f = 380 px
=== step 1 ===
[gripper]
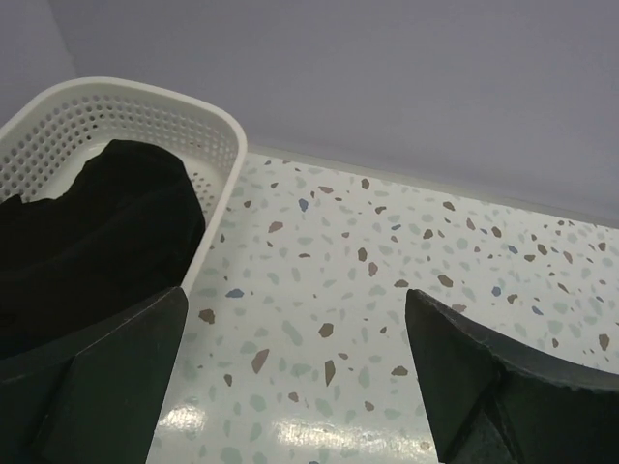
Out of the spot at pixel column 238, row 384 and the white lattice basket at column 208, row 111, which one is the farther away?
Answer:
white lattice basket at column 208, row 111
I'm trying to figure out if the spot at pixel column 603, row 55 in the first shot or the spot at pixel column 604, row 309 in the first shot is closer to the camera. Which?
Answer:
spot at pixel column 603, row 55 in the first shot
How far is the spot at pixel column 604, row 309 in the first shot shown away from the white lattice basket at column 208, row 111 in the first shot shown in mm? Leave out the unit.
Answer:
580
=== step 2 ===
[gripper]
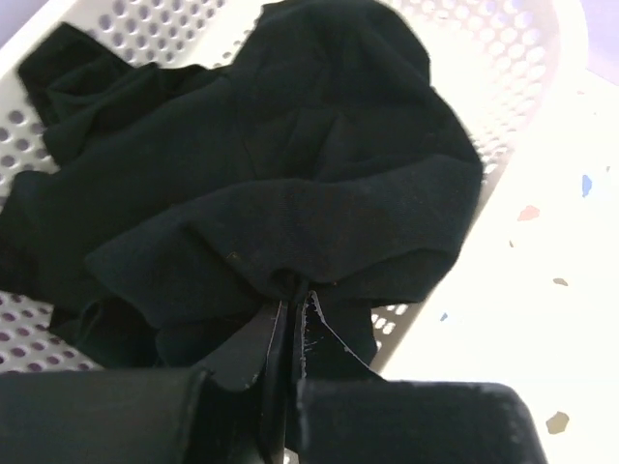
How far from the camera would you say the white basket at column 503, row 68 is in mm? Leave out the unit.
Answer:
239
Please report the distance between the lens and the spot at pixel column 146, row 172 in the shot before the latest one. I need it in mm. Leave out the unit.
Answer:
414
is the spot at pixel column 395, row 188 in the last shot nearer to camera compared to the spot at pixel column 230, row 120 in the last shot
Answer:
Yep.
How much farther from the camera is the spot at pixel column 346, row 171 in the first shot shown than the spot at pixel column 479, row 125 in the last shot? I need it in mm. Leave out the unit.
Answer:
302
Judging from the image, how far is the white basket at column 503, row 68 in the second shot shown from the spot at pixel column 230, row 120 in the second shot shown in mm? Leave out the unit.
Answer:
176
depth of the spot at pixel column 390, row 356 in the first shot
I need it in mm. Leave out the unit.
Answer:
417
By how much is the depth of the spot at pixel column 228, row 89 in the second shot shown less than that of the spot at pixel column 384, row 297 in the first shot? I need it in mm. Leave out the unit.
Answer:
254
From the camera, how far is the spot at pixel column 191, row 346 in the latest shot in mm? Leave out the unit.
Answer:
142
